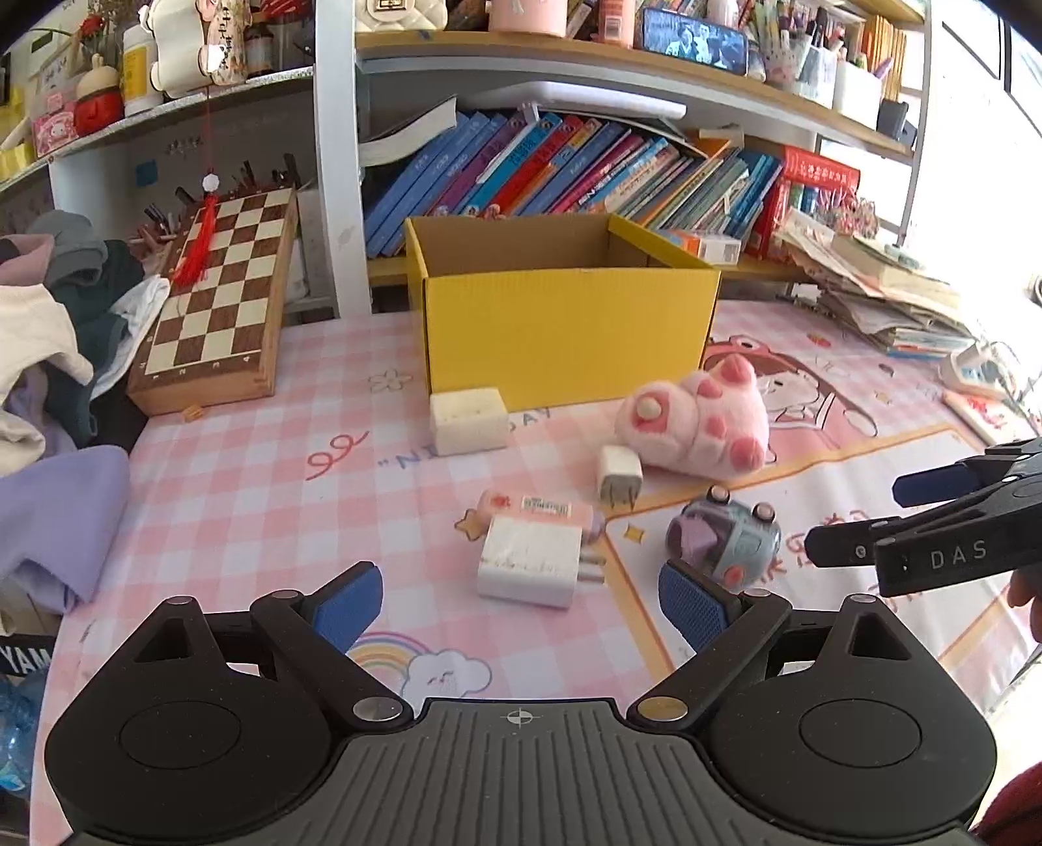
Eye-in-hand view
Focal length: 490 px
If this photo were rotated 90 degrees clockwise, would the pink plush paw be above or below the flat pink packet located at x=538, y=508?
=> below
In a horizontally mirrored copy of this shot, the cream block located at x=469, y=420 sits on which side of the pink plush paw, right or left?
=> right
